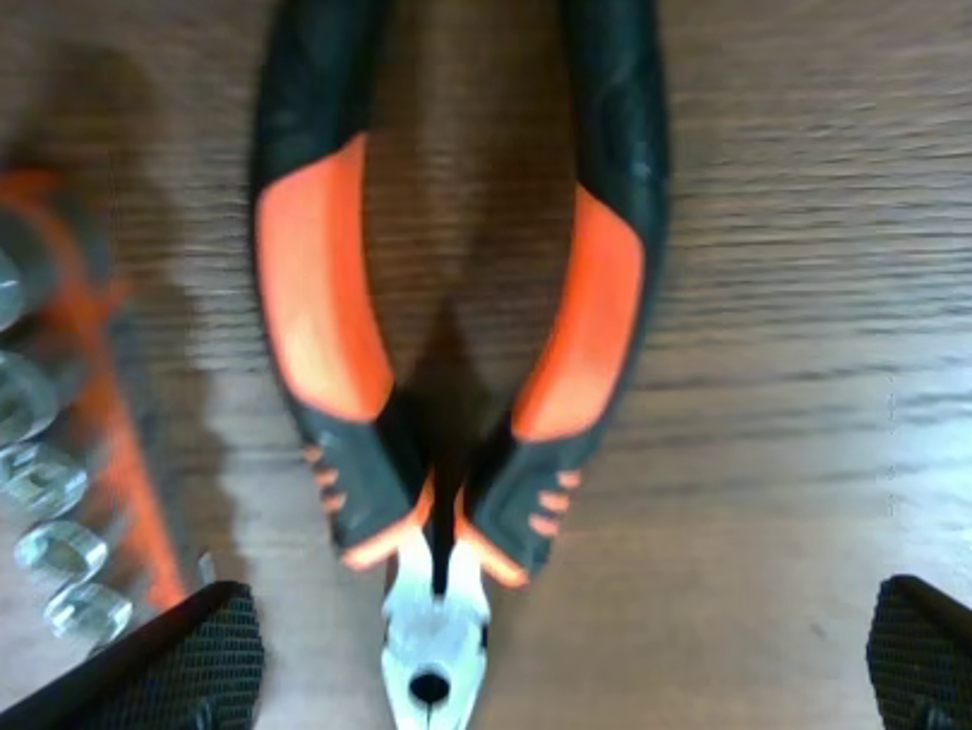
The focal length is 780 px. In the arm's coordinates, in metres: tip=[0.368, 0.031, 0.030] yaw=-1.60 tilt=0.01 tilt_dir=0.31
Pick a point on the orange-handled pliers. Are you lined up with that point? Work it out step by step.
Orange-handled pliers: at (363, 452)
Where the gripper would land: (563, 502)
Error right in the image ≈ -0.028 m
Error up in the image ≈ 0.008 m
Image right, in the arm's axes = (cos(yaw), sin(yaw)) = (cos(-1.60), sin(-1.60)) = (-0.029, -1.000)
Image up, in the arm's axes = (-sin(yaw), cos(yaw)) = (1.000, -0.029)
Move = error right * image right + error up * image up = -0.028 * (-0.029, -1.000) + 0.008 * (1.000, -0.029) = (0.009, 0.028) m
Target = tip + move = (0.368, 0.031) + (0.009, 0.028) = (0.377, 0.059) m
Length of the move = sqrt(0.009^2 + 0.028^2) = 0.029 m
Lined up (within 0.02 m)? 0.029 >= 0.02, so no
